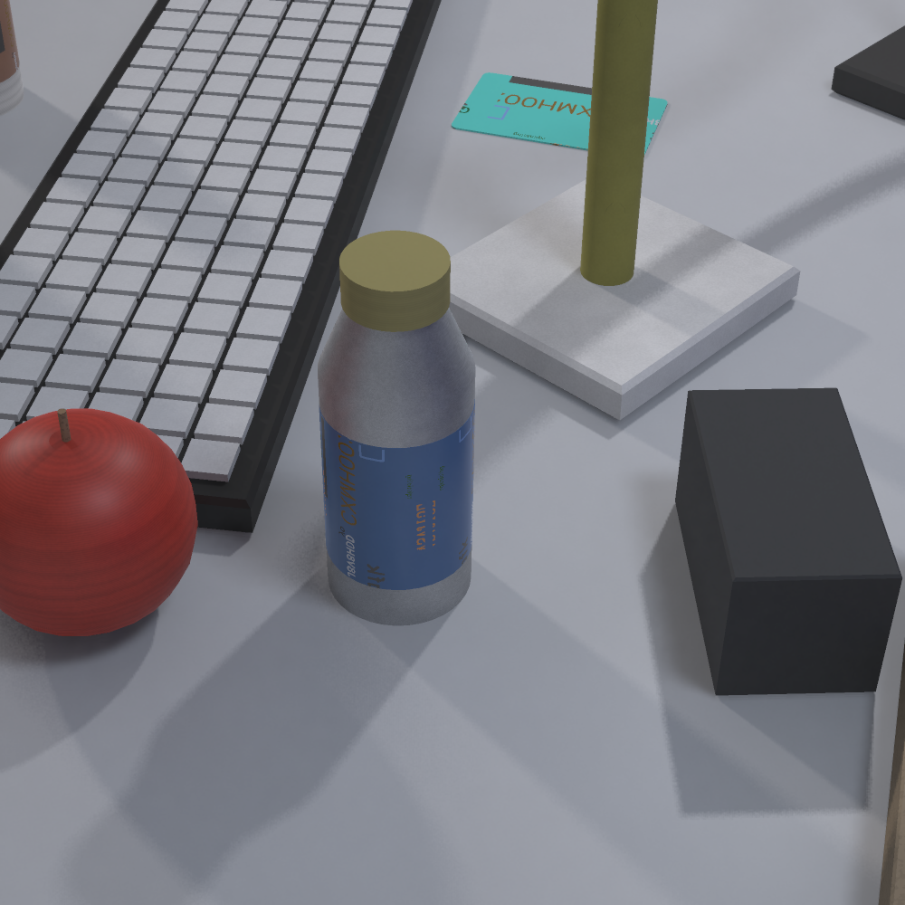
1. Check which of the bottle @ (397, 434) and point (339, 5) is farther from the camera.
point (339, 5)
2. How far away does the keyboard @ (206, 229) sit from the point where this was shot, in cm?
~66.9 centimeters
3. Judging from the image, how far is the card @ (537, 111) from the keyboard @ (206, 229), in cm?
~18.1 centimeters
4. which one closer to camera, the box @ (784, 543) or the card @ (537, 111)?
the box
